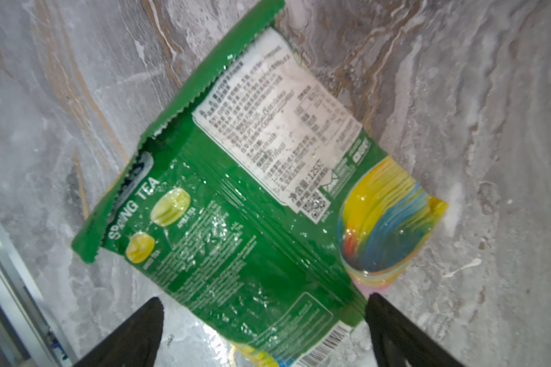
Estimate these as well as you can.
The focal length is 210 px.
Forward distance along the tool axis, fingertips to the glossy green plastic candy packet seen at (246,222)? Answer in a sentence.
The glossy green plastic candy packet seen at (246,222) is 1.4 centimeters ahead.

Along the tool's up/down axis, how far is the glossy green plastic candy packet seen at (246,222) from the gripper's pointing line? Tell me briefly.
Roughly 3.4 centimeters up.

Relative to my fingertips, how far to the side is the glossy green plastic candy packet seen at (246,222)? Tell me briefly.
0.7 centimeters left, approximately.

